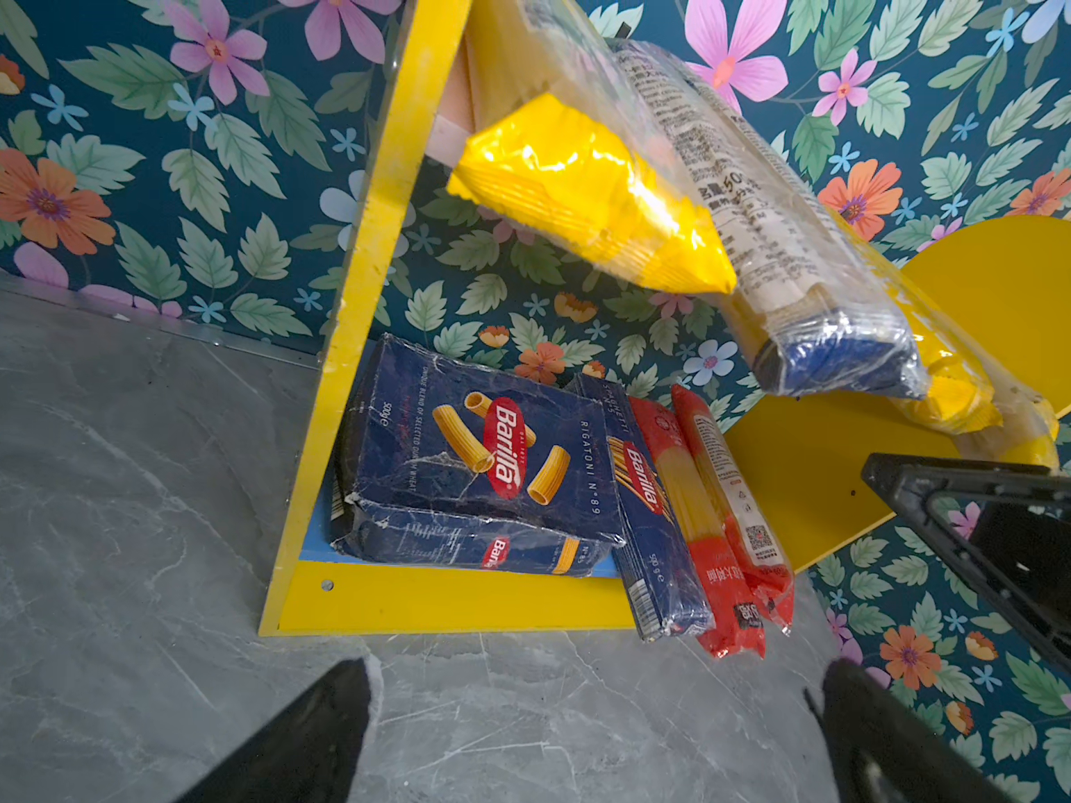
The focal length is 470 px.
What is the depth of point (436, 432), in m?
0.334
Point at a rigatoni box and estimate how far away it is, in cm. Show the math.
Position in the image: (479, 462)
Edges: (475, 567), (489, 369)
Size in the image = sqrt((489 - 475)^2 + (567 - 369)^2) = 198 px
Physical size: about 15.0 cm
Depth = focal length * physical size / size in the image = 470 * 15.0 / 198 = 35.6 cm
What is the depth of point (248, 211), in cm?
45.6
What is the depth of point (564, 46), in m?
0.142
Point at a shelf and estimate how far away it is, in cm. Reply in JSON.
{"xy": [371, 275], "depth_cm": 17.0}
